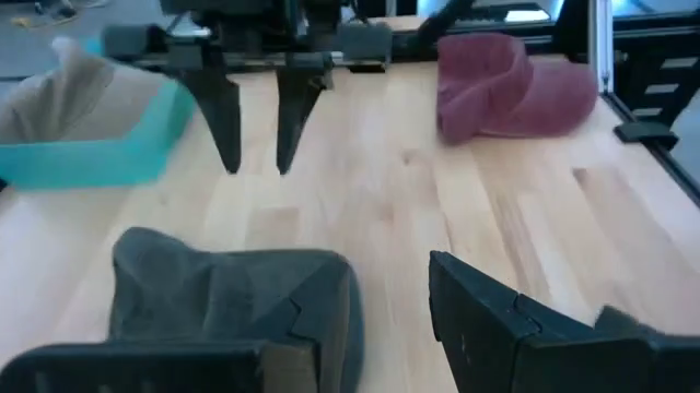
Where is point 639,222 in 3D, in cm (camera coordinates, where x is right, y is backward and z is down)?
(25.5, -31.2, 2.0)

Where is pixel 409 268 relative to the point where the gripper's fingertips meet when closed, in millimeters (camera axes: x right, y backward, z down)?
(37, -187, 38)

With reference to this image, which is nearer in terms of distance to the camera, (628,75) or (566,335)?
(566,335)

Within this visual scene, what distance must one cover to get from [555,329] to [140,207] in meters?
0.398

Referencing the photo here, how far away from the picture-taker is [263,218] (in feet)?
1.130

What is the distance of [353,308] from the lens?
27.4 centimetres

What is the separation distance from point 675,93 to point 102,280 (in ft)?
2.653

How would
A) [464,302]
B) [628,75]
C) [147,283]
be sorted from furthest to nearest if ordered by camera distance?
[628,75], [147,283], [464,302]

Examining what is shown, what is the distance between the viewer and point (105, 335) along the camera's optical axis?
0.900 feet

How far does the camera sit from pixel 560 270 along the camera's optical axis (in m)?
0.285

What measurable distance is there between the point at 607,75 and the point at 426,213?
0.334 m

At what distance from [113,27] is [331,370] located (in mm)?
251

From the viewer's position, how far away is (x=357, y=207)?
345 millimetres

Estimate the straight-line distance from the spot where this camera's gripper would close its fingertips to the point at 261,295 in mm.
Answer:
166

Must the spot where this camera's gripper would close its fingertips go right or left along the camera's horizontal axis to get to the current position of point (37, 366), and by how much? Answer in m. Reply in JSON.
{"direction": "left", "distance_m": 0.042}

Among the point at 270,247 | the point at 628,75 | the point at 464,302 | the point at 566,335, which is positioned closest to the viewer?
the point at 566,335

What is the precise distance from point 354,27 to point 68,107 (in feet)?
1.198

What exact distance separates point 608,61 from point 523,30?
13.8 cm

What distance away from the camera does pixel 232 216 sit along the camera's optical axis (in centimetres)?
34.8

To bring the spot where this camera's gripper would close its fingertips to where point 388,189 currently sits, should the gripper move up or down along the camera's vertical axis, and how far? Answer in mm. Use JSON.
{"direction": "up", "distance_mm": 30}

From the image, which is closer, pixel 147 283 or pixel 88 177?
pixel 147 283

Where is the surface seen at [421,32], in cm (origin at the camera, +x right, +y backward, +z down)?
(9.9, -50.8, -24.3)

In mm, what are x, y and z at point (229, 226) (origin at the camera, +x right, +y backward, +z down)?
(-119, -341, 25)

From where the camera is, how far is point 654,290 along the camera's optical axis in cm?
26.8

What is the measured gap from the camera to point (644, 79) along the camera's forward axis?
541 mm

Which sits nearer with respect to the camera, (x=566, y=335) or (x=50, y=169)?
(x=566, y=335)

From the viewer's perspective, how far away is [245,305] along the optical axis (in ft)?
0.798
